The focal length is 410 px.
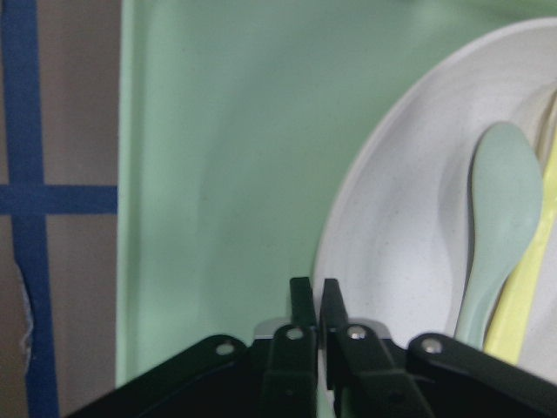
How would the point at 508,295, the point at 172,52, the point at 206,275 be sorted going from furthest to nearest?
the point at 508,295, the point at 206,275, the point at 172,52

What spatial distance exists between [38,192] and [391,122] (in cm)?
12.2

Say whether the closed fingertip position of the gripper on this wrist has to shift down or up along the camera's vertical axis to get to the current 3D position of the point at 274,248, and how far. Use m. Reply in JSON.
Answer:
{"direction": "up", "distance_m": 0.022}

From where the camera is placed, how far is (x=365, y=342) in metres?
0.109

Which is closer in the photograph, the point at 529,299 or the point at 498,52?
the point at 498,52

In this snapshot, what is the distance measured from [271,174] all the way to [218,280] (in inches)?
1.78

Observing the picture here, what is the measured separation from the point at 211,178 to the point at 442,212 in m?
0.094

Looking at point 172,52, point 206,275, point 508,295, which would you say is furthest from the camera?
point 508,295

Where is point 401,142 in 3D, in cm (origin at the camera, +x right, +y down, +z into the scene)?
(4.2, -2.4, 14.9)

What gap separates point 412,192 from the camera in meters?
0.158

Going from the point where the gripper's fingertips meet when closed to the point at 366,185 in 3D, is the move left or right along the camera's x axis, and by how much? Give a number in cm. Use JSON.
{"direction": "right", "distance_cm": 1.8}

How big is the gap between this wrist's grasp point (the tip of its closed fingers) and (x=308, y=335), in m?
0.049

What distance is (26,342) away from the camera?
0.462 ft

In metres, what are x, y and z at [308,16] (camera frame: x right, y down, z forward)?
(0.008, -0.068, 0.144)

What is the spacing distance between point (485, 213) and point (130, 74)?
143mm

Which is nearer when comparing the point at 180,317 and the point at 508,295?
the point at 180,317

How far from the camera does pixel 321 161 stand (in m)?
0.156

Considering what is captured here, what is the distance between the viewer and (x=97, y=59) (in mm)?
130

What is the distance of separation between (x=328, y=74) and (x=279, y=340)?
0.097 metres

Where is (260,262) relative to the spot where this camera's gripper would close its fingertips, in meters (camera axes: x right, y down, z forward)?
(-0.021, -0.017, 0.001)

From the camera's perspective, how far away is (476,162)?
0.531ft

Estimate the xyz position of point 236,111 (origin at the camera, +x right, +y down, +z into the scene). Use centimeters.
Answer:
(-1.8, -3.4, 14.4)

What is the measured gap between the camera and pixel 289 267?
16.5 centimetres

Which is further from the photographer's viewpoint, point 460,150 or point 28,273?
point 460,150

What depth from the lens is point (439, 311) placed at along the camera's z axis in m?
0.183

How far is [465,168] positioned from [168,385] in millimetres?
134

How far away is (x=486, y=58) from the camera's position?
14.6cm
